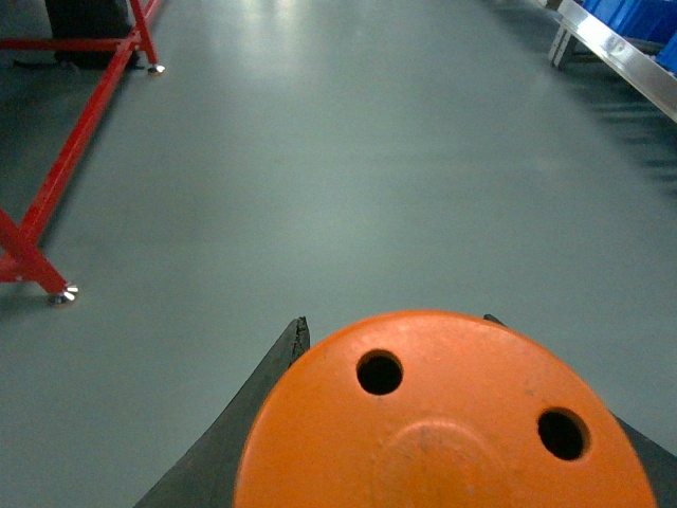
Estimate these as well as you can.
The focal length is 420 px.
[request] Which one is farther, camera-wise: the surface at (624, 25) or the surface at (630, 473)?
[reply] surface at (624, 25)
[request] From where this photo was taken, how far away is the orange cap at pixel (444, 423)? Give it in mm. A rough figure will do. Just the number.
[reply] 69
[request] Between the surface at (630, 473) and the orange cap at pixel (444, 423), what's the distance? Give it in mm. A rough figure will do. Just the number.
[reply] 28
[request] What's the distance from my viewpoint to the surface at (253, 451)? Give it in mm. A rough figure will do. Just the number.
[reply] 70
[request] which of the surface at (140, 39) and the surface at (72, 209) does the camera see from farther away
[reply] surface at (140, 39)
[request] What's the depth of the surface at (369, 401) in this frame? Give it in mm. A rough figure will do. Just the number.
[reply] 72
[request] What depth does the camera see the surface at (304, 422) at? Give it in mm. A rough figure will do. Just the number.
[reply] 71
